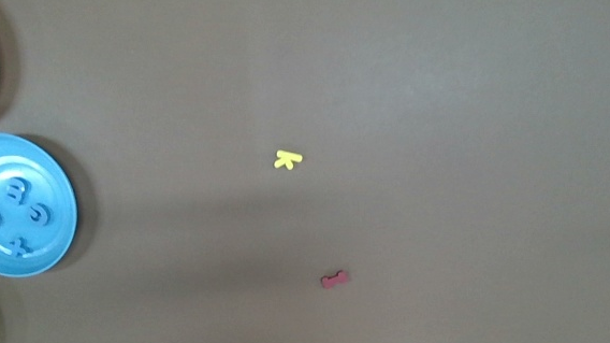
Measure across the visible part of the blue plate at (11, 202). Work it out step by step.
Physical size ≈ 19.8 cm
Opposite edges: (11, 134), (11, 275)
Size in pixels = 275 - 134 = 141 px
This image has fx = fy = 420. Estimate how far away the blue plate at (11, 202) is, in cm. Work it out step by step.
Distance from the camera = focal length × physical size / size in pixels = 420 × 19.8 / 141 = 59.0 cm
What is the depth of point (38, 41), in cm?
54.0
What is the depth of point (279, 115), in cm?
53.3
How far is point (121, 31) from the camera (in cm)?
52.8
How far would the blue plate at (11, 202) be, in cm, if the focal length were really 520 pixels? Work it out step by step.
Distance from the camera = focal length × physical size / size in pixels = 520 × 19.8 / 141 = 73.0 cm
